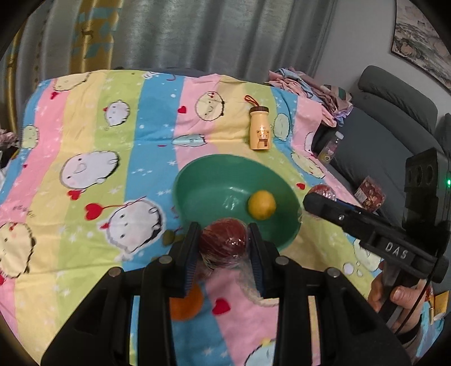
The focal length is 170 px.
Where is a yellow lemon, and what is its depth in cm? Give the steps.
Location: (261, 205)
Endpoints: (258, 191), (265, 219)
Apparent span = √((265 − 258)² + (219 − 191)²) = 29 px
True span ≈ 5.5 cm
Depth = focal length × true span ÷ apparent span = 170 × 5.5 ÷ 29 = 32.2 cm
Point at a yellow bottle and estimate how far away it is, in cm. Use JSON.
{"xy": [260, 129], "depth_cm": 50.5}
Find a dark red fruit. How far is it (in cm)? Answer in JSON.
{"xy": [224, 239], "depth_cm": 10.1}
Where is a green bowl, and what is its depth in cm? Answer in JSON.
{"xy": [203, 183], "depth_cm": 33.0}
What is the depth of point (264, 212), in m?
0.303
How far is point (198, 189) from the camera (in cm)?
32.5
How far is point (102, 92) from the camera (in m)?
0.340
